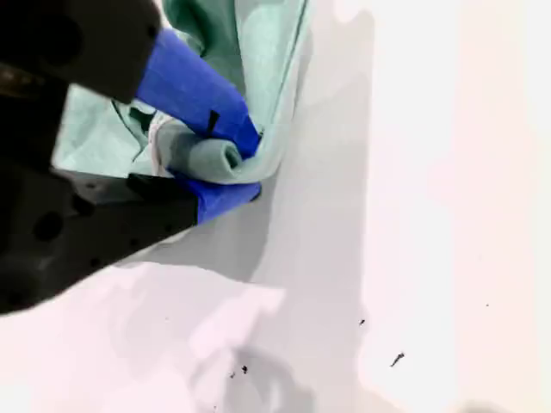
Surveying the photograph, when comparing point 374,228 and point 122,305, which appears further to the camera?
point 122,305

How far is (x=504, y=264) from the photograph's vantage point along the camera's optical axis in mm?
143

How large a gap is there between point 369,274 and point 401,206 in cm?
3.7

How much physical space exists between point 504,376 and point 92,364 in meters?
0.240

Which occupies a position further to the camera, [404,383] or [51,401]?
[51,401]

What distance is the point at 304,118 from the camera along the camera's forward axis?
195mm

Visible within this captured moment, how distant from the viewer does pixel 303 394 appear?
175 millimetres

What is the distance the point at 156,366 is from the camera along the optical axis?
22.0cm

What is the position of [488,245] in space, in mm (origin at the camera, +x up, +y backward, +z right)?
(-20, -146, 75)

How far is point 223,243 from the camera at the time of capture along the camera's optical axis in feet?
0.696

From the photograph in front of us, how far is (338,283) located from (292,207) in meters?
0.048

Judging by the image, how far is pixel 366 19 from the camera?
18.3cm

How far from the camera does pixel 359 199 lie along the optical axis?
0.573 ft

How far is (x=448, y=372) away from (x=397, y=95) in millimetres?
130

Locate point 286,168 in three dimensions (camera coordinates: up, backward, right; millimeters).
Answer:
(18, -197, -5)

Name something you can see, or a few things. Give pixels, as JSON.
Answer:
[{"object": "t-shirt", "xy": [250, 51]}]

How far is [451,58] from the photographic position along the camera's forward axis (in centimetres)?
16.2

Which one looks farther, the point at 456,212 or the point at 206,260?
the point at 206,260
